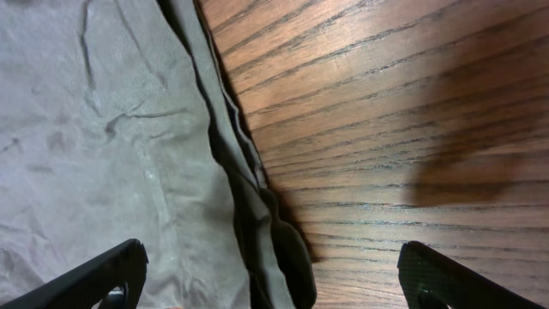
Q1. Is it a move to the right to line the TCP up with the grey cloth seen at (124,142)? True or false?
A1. false

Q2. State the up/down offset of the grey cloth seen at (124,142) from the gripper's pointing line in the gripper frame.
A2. 0.014m up

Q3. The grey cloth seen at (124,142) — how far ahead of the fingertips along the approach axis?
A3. 0.067m

